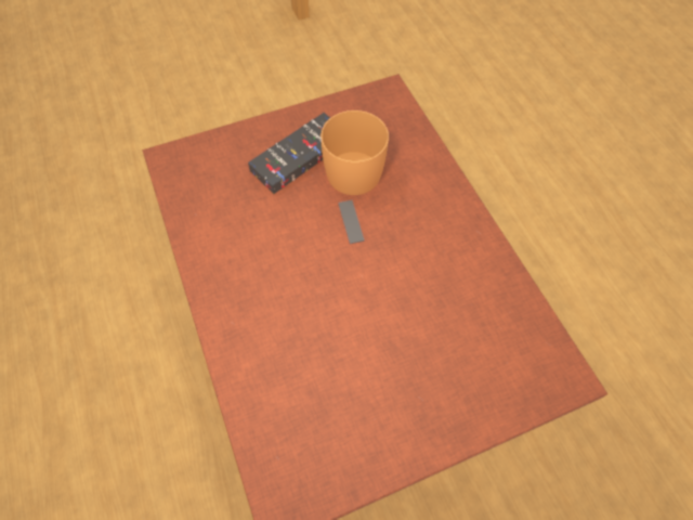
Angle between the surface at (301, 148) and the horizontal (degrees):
0
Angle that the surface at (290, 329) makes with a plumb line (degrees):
90
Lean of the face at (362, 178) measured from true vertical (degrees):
4
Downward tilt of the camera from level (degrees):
61
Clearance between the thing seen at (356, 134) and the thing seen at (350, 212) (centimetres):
1.4
